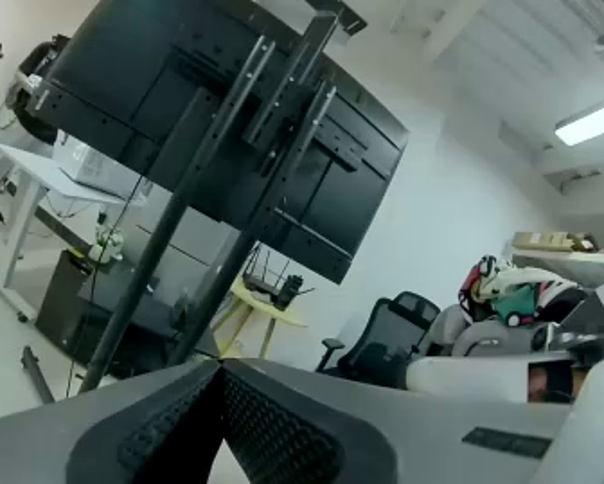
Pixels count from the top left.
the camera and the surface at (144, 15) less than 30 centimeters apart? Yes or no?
No
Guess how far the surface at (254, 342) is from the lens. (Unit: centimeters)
191.5 centimeters
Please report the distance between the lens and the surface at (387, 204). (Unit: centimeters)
207.0 centimeters
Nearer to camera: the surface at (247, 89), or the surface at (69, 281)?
The surface at (247, 89)
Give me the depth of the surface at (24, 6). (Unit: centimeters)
142.5 centimeters
